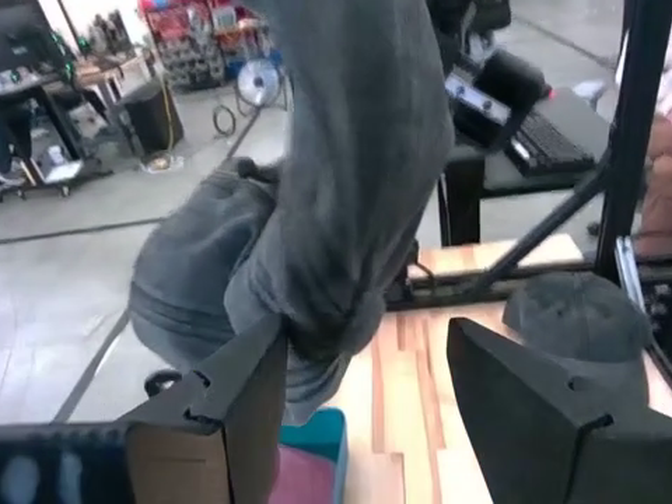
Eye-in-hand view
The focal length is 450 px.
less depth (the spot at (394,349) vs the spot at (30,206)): The spot at (394,349).
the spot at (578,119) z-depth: 114.2 centimetres.
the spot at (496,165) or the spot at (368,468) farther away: The spot at (496,165).
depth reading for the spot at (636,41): 56.1 centimetres.
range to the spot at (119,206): 372.0 centimetres.
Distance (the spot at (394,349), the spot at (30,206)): 445.0 centimetres.
